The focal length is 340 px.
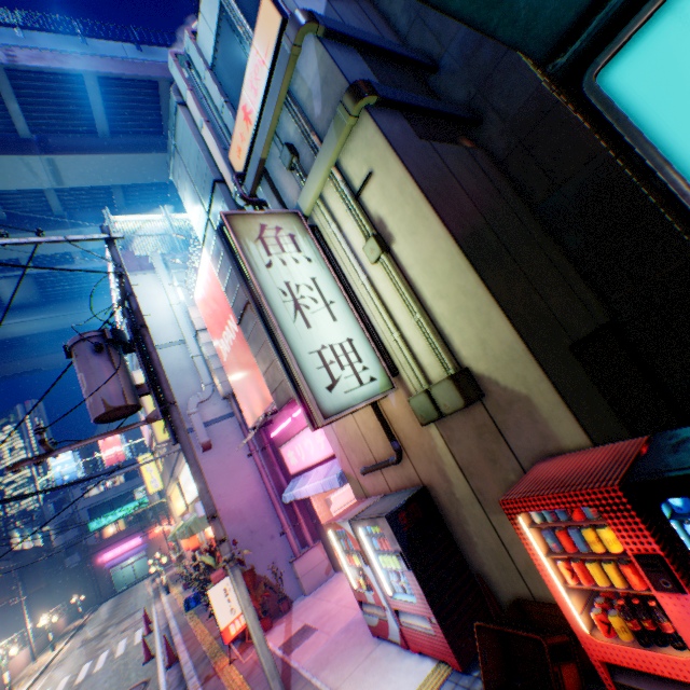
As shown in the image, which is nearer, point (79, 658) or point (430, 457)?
point (430, 457)

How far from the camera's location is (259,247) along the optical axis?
16.6 feet

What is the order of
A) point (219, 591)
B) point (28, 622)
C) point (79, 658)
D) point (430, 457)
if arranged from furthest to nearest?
point (28, 622) → point (79, 658) → point (219, 591) → point (430, 457)

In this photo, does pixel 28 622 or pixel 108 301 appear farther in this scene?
pixel 108 301

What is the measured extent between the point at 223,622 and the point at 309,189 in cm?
963

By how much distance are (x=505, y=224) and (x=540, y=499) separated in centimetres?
365

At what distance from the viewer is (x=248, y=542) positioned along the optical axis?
1004 cm

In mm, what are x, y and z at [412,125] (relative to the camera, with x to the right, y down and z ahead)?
(1032, -3361, 5285)

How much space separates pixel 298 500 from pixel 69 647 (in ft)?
85.8

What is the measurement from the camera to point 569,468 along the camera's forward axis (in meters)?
3.18

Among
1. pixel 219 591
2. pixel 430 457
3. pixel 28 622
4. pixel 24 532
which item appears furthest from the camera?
pixel 24 532

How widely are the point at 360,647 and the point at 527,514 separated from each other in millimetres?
4835

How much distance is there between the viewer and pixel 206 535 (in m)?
14.8

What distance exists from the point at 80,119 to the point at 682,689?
90.5ft

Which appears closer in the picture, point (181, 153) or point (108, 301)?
point (181, 153)

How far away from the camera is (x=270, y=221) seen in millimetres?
5410

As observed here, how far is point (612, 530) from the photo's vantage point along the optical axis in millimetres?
2586

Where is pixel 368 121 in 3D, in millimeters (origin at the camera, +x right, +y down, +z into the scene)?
(308, -2974, 4586)

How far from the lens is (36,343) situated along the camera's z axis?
34.1 metres

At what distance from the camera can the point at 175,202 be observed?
25688 millimetres

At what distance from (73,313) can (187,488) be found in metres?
25.5

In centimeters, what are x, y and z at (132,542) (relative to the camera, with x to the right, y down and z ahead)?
(-2934, 2726, 4753)

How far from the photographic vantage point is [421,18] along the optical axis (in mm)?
6277
